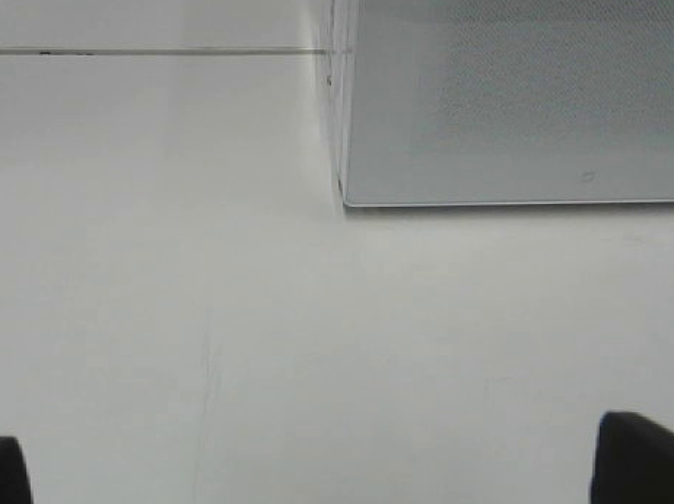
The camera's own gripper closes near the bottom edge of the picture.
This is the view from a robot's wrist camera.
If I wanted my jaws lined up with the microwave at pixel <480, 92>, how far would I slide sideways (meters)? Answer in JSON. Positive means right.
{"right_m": 0.110}

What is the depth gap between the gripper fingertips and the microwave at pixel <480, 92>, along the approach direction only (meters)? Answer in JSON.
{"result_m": 0.377}

